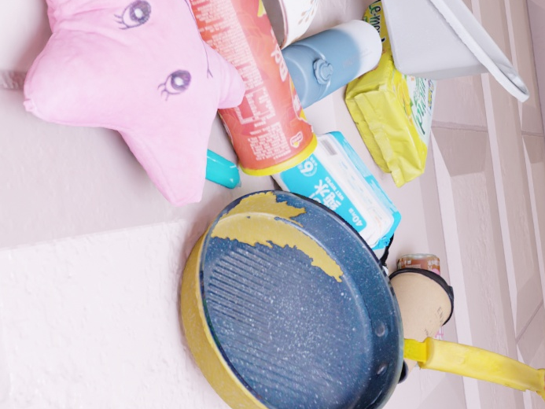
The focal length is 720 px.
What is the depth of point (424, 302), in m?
0.936
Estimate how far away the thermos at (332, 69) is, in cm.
75.6
